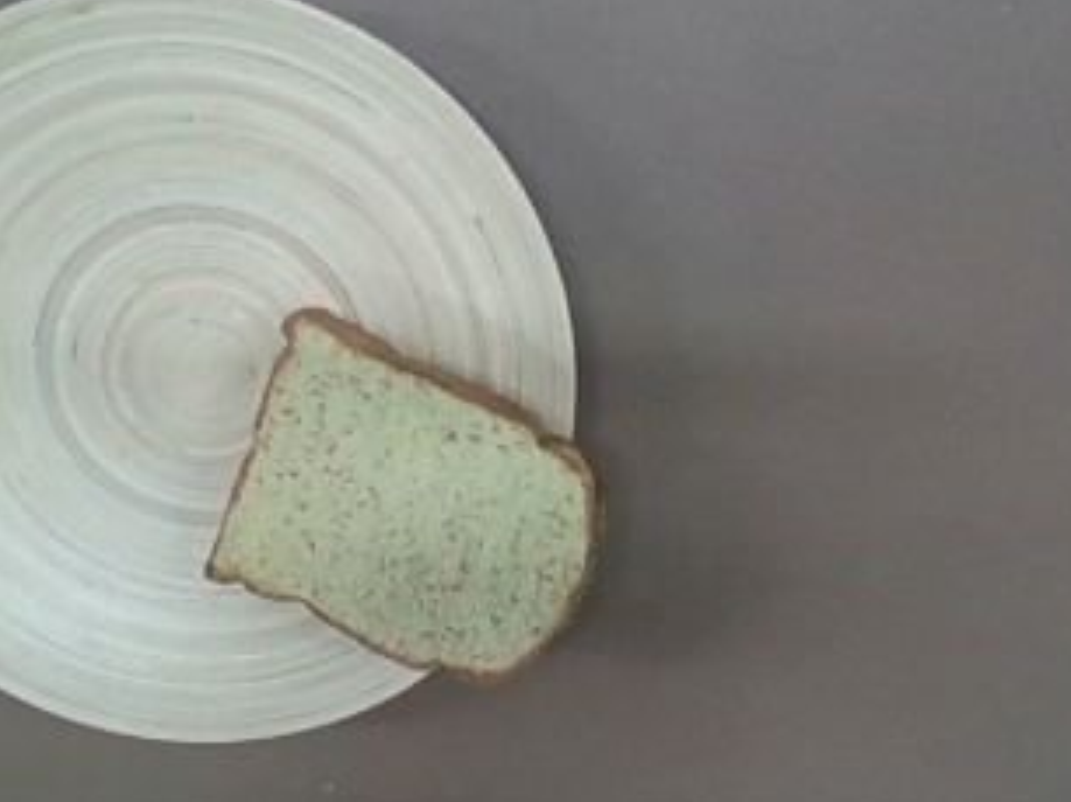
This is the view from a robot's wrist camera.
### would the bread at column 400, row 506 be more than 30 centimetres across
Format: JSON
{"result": false}

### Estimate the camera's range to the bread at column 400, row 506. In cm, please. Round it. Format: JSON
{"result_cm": 52}

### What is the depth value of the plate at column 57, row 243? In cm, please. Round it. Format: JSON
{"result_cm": 52}

